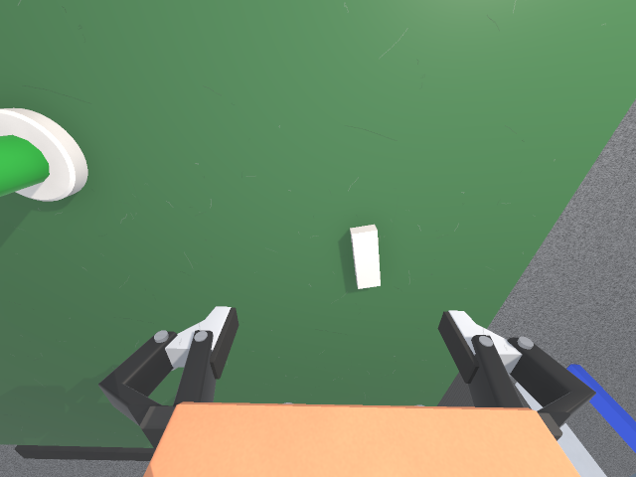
[request] If I'm looking through this camera, how far away is the block at pixel (x=366, y=255)?
[reply] ~13 inches
[request] Determine whether the surface at (x=508, y=145) is located at a distance greater than 20 inches from the camera. Answer yes or no.
[reply] no
[request] I'd like the distance from the camera to the surface at (x=528, y=246).
[reply] ~13 inches
[request] Work out whether the surface at (x=389, y=395) or the surface at (x=323, y=253) is the more distant one.
[reply] the surface at (x=389, y=395)
